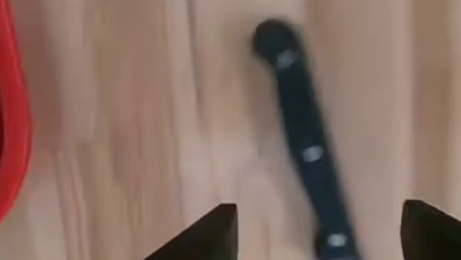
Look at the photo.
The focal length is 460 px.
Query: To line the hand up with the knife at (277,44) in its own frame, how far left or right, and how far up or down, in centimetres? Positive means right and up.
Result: (-1.0, 2.8)
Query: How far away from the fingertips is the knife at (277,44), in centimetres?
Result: 9.7
